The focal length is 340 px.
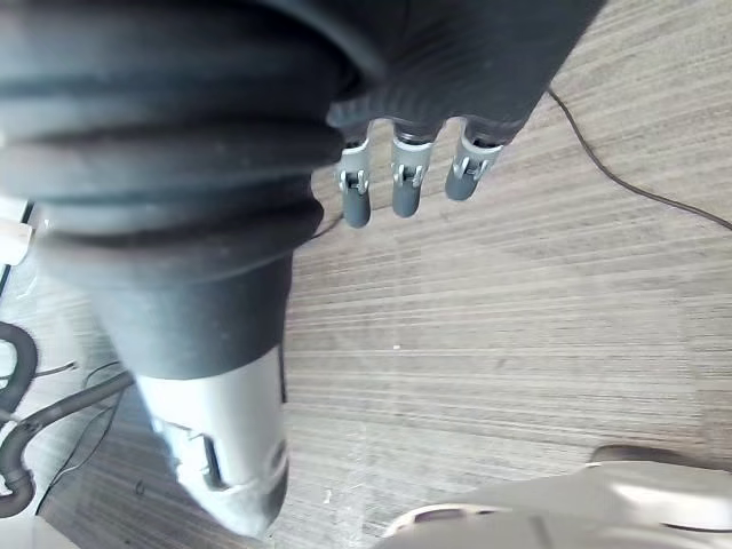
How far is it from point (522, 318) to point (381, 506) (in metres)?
0.435

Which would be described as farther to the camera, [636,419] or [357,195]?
[636,419]

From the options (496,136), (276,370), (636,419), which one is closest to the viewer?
(276,370)

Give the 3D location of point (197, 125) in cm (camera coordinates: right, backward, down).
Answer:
(-2.2, -4.6, -2.2)

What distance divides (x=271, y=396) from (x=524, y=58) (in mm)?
89

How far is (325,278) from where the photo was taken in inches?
35.00

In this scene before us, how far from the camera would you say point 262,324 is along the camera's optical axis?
6.3cm

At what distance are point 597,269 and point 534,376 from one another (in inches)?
7.76

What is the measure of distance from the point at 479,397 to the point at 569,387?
5.42 inches

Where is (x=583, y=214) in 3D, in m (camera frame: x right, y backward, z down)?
(0.379, -0.575, -0.124)

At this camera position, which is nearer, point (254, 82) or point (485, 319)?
point (254, 82)

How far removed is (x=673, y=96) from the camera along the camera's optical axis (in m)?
0.544

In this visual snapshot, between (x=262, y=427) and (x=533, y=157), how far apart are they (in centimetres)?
73.4

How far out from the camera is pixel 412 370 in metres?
0.686

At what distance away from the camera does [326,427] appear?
767 mm

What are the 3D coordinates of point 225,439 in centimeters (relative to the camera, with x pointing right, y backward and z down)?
(-2.5, -6.6, 2.9)

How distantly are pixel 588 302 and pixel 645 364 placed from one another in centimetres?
11.1

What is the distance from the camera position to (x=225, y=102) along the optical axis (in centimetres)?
4.6

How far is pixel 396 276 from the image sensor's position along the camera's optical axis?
76.6 centimetres

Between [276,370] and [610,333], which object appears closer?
[276,370]

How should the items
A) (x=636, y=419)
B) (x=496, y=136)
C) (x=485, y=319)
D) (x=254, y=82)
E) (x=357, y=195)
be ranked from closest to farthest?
1. (x=254, y=82)
2. (x=496, y=136)
3. (x=357, y=195)
4. (x=636, y=419)
5. (x=485, y=319)

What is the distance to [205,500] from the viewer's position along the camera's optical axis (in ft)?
0.269

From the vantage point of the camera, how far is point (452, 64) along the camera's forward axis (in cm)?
7.1
